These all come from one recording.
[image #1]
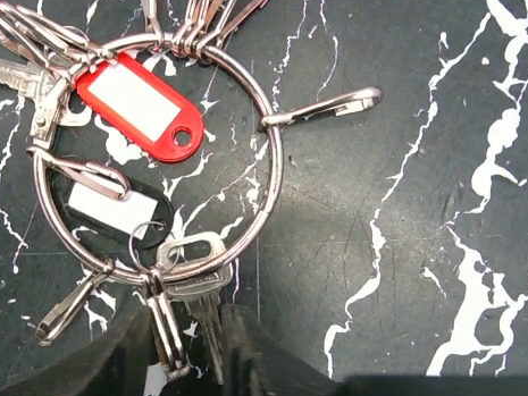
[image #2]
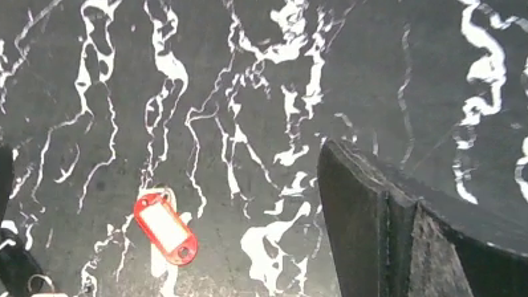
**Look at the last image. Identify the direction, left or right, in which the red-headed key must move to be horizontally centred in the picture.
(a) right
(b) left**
a

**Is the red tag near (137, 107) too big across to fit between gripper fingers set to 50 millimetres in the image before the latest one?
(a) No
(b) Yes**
a

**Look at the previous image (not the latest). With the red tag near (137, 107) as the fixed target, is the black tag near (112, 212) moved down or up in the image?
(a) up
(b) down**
a

